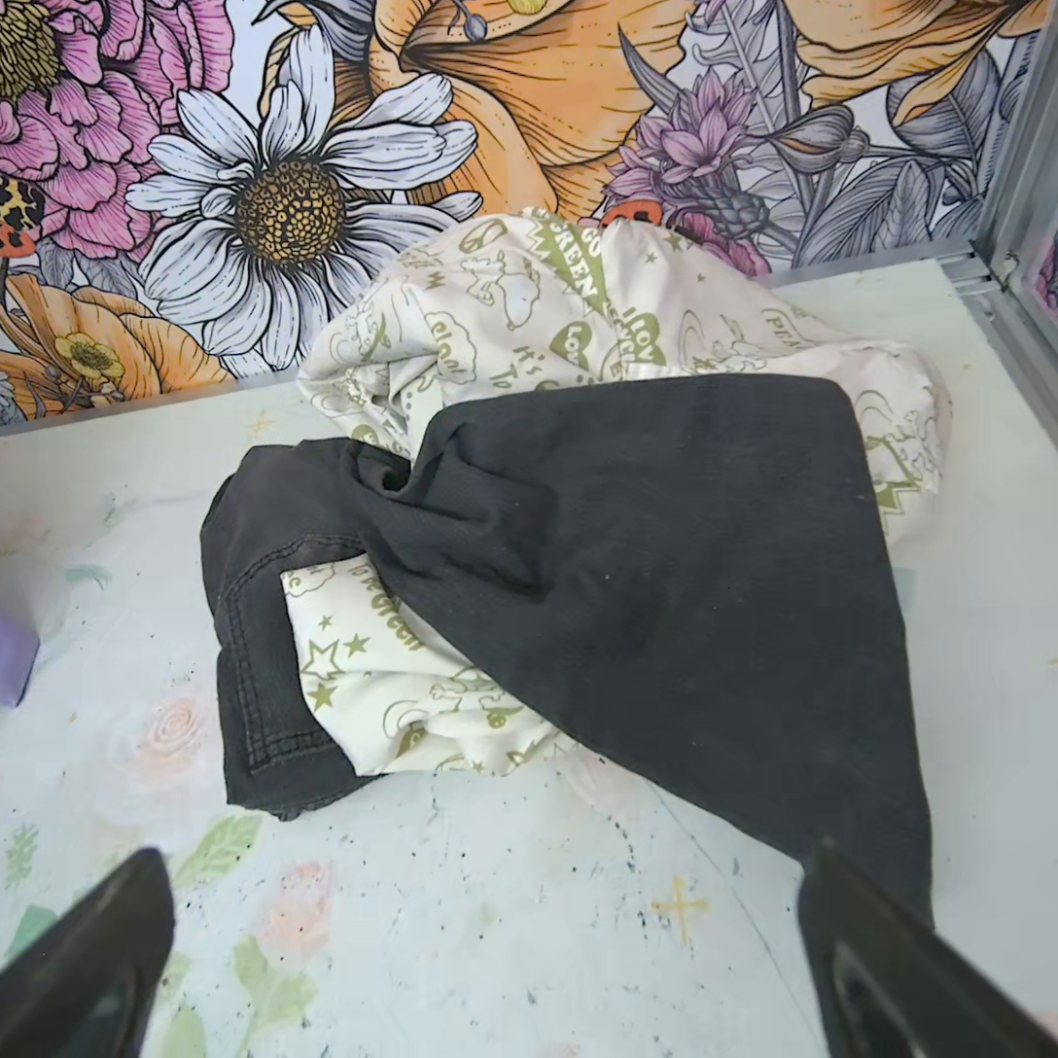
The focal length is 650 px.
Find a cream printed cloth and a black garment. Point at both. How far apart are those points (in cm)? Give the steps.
Cream printed cloth: pixel (414, 711), depth ≈ 30.1 cm
Black garment: pixel (634, 541), depth ≈ 32.4 cm
Difference in the image plane ≈ 12.8 cm
Depth difference = 32.4 − 30.1 = 2.3 cm
Straight-line distance = √(difference in the image plane² + depth difference²) = √(12.8² + 2.3²) = 13.0 cm
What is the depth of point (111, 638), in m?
0.498
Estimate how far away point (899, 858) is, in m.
0.248
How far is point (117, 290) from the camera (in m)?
0.616
